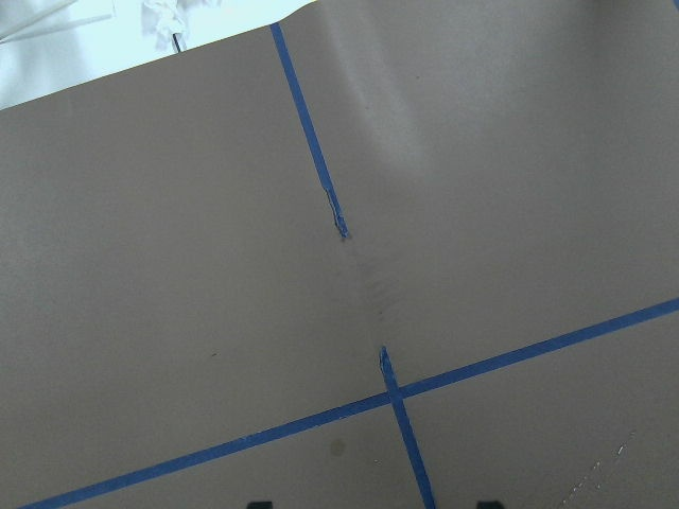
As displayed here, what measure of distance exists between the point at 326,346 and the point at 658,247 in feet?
1.004

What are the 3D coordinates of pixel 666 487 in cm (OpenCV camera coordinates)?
(25.8, 18.1, 38.6)

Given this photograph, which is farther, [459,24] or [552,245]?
[459,24]

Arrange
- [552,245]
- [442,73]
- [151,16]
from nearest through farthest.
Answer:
[552,245], [442,73], [151,16]

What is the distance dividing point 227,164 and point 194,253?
0.095 m

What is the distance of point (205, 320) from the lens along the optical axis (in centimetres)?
45.1

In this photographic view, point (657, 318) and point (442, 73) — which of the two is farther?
point (442, 73)

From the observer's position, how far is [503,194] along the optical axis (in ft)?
1.506

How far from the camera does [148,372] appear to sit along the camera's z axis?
44.3 centimetres

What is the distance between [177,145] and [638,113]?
1.475 feet

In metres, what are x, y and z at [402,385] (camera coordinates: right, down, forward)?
(0.054, 0.110, 0.423)

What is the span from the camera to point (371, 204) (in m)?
0.467

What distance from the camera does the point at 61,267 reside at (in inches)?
18.72

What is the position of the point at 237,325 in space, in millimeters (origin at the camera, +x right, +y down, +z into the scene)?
(-93, 61, 448)

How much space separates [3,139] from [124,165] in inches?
5.59

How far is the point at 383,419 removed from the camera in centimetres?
41.7

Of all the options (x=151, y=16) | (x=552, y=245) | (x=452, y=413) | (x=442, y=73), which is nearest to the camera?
(x=452, y=413)

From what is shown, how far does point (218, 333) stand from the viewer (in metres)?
0.447

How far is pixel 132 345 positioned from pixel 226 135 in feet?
0.729

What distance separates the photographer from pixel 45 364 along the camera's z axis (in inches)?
17.80

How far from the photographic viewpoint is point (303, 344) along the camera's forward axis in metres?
0.438

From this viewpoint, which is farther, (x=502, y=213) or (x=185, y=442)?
(x=502, y=213)

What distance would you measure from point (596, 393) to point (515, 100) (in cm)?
28.0
